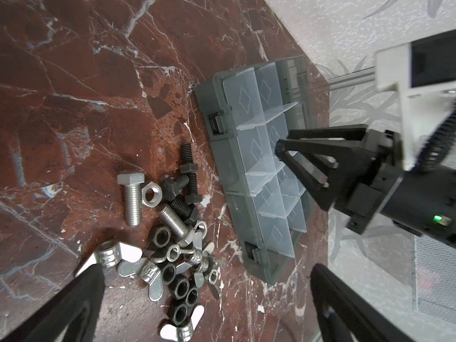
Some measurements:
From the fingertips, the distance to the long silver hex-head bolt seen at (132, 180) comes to 12.1cm.
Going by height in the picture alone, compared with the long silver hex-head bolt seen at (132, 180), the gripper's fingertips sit lower.
